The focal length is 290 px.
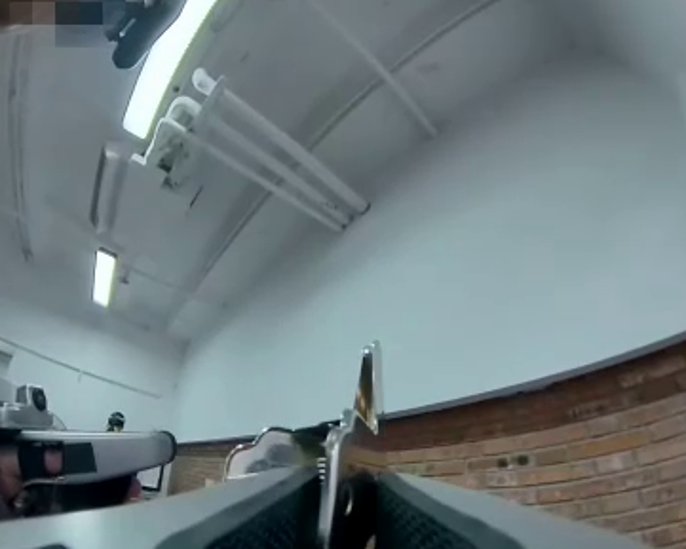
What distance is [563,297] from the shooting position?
78.1 cm

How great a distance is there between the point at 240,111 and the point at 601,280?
178.4cm

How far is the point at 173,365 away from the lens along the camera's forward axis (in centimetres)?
406.6

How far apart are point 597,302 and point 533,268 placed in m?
0.255

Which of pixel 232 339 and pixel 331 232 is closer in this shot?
pixel 331 232

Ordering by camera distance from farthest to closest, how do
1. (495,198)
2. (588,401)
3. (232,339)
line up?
1. (232,339)
2. (495,198)
3. (588,401)

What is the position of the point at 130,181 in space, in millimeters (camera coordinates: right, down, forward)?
(-1467, -706, 1763)

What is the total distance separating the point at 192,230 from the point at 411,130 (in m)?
2.110

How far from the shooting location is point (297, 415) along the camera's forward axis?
1.442m

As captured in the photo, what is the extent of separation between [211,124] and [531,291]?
174.9cm

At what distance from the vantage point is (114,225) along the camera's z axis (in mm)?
2043

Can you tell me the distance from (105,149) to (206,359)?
2.487 metres

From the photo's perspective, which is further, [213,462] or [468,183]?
[213,462]

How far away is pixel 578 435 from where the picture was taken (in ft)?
2.048

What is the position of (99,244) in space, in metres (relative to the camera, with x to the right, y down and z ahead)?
(-2.600, -0.436, 2.612)

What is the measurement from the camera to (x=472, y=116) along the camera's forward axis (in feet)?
5.278

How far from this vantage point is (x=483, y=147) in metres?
1.405

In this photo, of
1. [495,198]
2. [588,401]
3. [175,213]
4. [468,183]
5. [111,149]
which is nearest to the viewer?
[588,401]

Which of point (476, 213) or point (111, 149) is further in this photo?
point (111, 149)

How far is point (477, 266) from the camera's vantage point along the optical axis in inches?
42.77

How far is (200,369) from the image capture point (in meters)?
3.232

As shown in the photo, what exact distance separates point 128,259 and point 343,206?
2.451 meters

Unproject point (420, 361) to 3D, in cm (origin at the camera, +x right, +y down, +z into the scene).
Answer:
(30.6, 33.4, 105.6)
